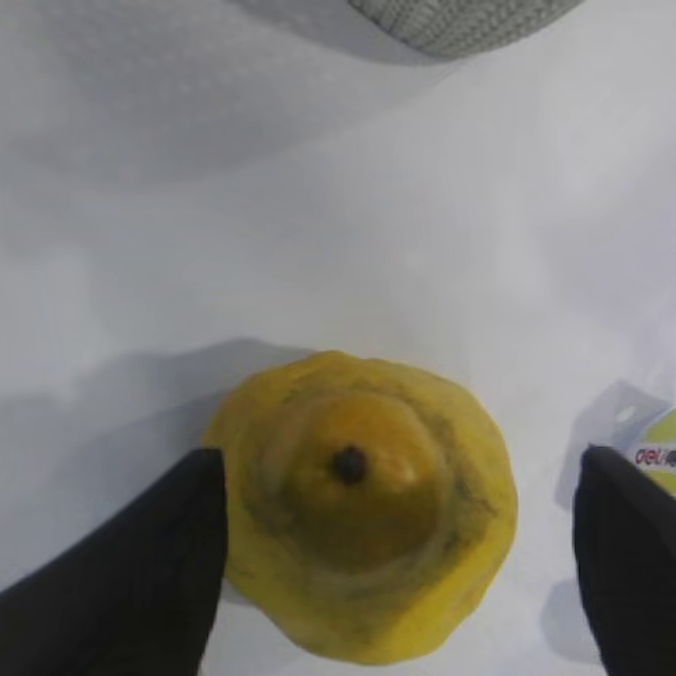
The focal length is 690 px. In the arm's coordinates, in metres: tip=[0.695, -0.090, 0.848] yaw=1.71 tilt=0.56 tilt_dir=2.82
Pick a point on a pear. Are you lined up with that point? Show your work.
Pear: at (362, 509)
Where the gripper would land: (402, 496)
Error right in the image: about -0.008 m
Error up in the image: about -0.001 m
Image right, in the arm's axes = (cos(yaw), sin(yaw)) = (cos(1.71), sin(1.71)) = (-0.139, 0.990)
Image up, in the arm's axes = (-sin(yaw), cos(yaw)) = (-0.990, -0.139)
Move = error right * image right + error up * image up = -0.008 * (-0.139, 0.990) + (-0.001) * (-0.990, -0.139) = (0.002, -0.008) m
Goal = tip + move = (0.695, -0.090) + (0.002, -0.008) = (0.697, -0.098) m
Distance to move = sqrt(0.002^2 + (-0.008)^2) = 0.008 m
Lined up (within 0.02 m)? 0.008 < 0.02, so yes
